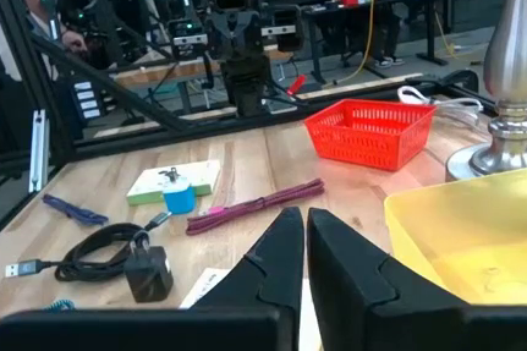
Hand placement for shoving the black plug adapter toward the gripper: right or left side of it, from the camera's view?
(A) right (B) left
B
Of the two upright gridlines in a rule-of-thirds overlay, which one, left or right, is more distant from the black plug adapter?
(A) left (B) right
B
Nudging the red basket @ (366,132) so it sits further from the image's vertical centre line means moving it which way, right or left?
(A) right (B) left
A
